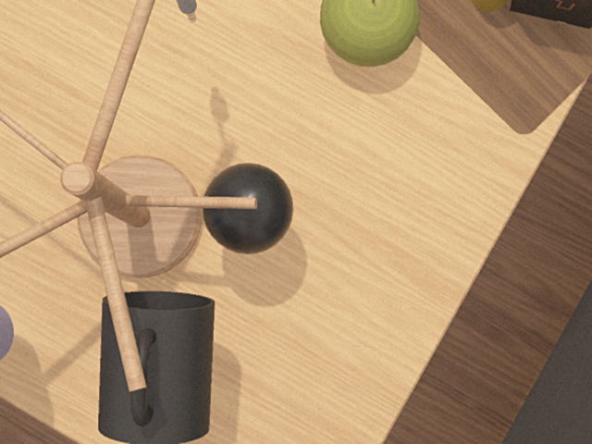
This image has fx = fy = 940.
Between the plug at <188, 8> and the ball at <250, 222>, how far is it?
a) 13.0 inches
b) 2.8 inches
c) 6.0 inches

c) 6.0 inches

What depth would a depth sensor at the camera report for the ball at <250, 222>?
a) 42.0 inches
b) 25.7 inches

b) 25.7 inches

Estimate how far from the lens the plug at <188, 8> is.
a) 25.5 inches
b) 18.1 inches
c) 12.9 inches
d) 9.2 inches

a) 25.5 inches

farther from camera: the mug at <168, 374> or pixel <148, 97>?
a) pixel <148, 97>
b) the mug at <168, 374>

a) pixel <148, 97>

